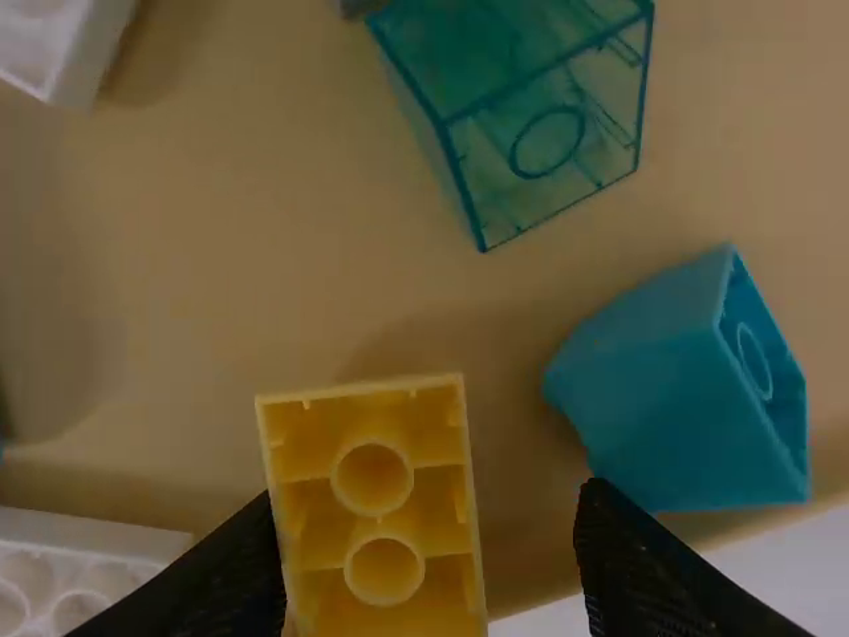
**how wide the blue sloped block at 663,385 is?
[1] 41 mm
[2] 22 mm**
[1] 41 mm

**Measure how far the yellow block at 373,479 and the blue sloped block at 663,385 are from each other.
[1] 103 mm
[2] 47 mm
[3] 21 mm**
[2] 47 mm

